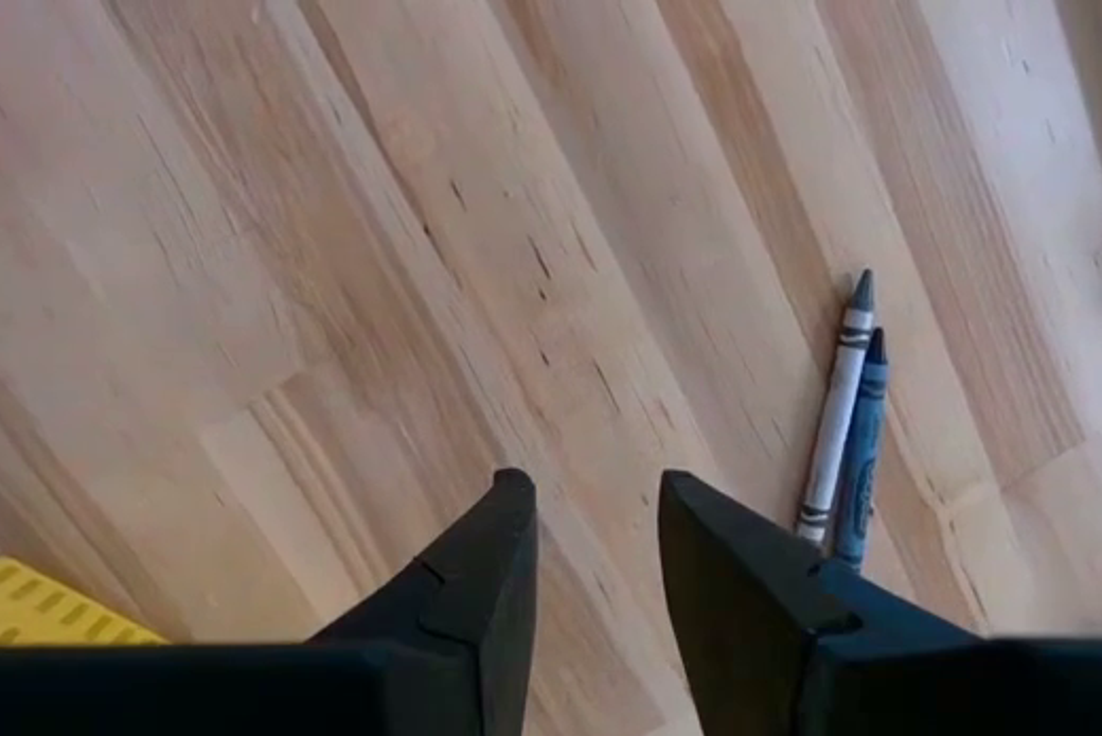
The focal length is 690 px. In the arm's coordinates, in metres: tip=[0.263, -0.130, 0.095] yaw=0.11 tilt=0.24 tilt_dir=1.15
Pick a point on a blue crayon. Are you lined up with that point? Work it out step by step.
Blue crayon: pixel (865, 448)
Spot straight below the gripper: (537, 389)
Offset right in the picture ≈ 0.109 m
Offset up in the picture ≈ -0.021 m
Picture right, in the arm's axes = (cos(yaw), sin(yaw)) = (cos(0.11), sin(0.11)) = (0.994, 0.110)
Picture up, in the arm's axes = (-sin(yaw), cos(yaw)) = (-0.110, 0.994)
Move = offset right * picture right + offset up * picture up = 0.109 * (0.994, 0.110) + (-0.021) * (-0.110, 0.994) = (0.111, -0.009) m
Target = tip + move = (0.263, -0.130) + (0.111, -0.009) = (0.374, -0.139) m
Length of the move = sqrt(0.111^2 + (-0.009)^2) = 0.111 m
Lined up (within 0.02 m)? 0.111 >= 0.02, so no
